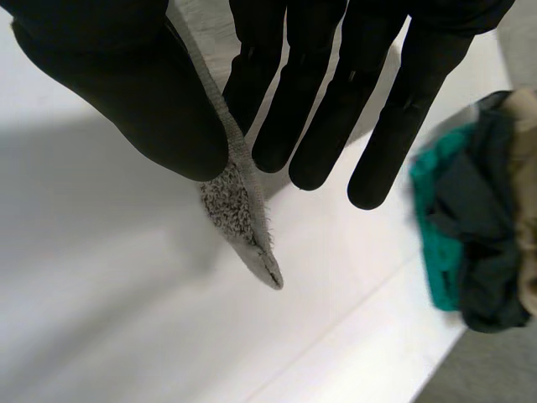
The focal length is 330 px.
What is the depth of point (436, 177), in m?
0.35
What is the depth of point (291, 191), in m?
0.28
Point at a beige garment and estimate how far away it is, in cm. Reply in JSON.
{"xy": [521, 104], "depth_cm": 29.9}
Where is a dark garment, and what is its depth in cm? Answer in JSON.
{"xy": [472, 211], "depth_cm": 31.3}
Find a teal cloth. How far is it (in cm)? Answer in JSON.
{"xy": [442, 251], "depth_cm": 36.3}
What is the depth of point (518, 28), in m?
0.57
